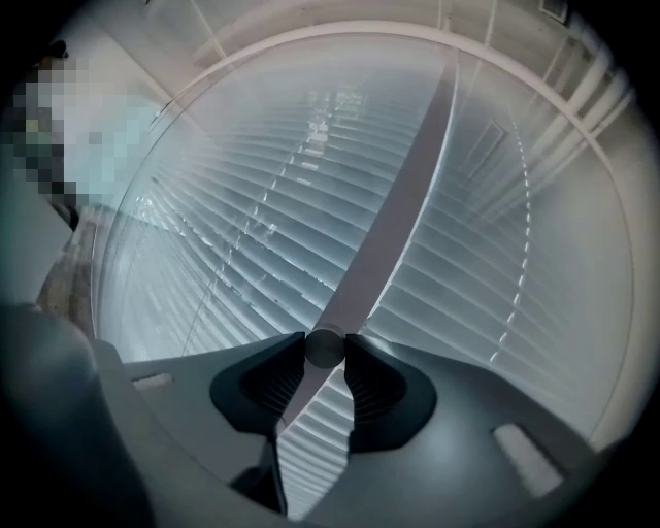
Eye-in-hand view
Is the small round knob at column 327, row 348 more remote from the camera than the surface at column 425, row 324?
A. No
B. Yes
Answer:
A
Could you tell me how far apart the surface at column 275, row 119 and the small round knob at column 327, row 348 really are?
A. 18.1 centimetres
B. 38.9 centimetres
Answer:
B
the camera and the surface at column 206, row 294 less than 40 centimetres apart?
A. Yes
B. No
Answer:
A
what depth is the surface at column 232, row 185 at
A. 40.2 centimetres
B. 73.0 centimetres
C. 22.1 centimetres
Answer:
C
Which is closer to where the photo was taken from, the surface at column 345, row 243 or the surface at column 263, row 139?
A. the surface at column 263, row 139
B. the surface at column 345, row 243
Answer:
B
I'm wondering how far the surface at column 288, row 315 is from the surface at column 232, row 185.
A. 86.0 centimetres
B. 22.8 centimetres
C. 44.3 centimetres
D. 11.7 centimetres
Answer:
B
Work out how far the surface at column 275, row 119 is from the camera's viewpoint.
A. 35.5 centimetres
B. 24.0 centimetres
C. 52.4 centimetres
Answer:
B
